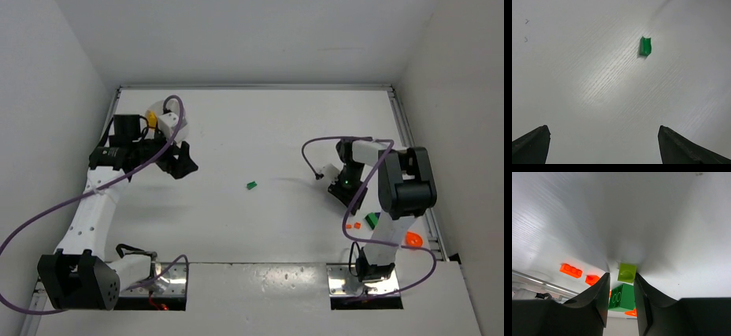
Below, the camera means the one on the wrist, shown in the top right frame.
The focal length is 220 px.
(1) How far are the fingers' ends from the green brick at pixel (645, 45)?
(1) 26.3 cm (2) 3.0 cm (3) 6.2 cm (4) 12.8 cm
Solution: (1) 26.3 cm
